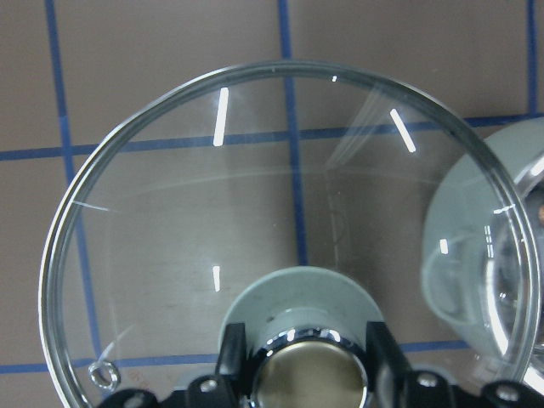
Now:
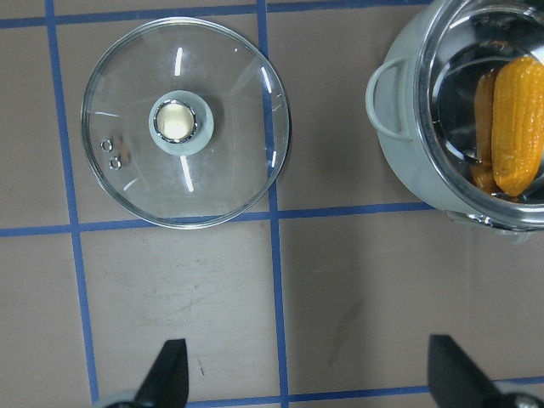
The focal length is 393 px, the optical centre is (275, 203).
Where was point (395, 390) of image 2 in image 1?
out of view
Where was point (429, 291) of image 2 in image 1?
out of view
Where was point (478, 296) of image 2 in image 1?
out of view
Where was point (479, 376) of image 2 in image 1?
on the gripper
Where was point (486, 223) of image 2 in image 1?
out of view
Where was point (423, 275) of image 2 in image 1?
out of view
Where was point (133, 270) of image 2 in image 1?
out of view
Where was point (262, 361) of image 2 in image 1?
out of view
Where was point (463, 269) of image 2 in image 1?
out of view
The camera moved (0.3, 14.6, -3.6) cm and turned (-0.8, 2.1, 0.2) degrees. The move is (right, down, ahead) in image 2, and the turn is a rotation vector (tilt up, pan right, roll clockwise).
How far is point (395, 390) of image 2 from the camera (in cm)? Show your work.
In image 1: out of view, so can't triangulate
Depth by eye ≈ 50.3 cm
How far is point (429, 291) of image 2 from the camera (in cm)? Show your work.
In image 1: out of view, so can't triangulate
Depth by eye ≈ 48.8 cm
